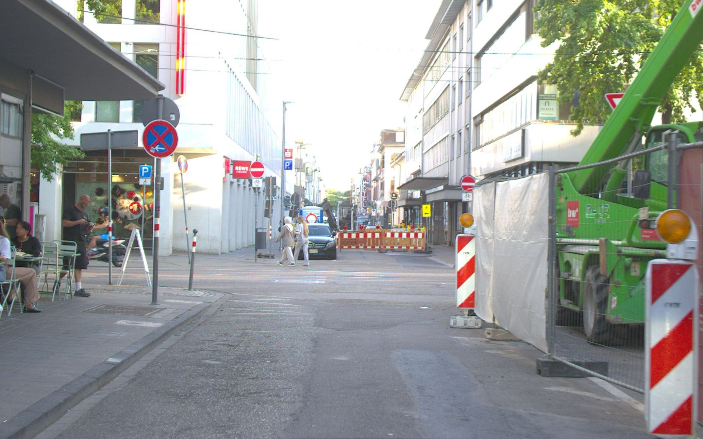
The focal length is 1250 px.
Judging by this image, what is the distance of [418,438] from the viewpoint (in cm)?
854

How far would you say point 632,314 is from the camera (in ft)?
48.1

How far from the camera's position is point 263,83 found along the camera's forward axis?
66750mm

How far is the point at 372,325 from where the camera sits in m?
17.5

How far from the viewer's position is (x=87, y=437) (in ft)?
29.0

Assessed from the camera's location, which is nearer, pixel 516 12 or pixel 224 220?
pixel 224 220

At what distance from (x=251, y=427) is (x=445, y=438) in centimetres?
140

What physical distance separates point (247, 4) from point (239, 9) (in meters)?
4.13

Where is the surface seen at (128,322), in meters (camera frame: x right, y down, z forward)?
(-2.92, 1.42, 16.62)

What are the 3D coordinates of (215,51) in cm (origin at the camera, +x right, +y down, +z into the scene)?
(-472, -573, 4429)

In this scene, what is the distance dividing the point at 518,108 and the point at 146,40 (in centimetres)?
1633

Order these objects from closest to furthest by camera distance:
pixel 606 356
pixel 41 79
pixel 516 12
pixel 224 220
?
pixel 606 356, pixel 41 79, pixel 224 220, pixel 516 12

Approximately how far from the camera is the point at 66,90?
2102cm

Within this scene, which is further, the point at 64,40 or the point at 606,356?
the point at 64,40

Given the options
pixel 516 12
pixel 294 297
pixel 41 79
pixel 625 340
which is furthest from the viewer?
pixel 516 12

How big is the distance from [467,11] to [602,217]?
55.7 m

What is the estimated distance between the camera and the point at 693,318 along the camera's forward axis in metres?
7.27

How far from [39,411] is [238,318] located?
953cm

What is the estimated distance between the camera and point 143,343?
14.3 meters

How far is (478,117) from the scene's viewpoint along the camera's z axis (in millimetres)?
66719

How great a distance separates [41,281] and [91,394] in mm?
6506

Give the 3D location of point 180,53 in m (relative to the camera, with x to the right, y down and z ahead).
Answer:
(-5.95, -5.68, 44.30)

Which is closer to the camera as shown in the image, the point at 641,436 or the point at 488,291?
the point at 641,436
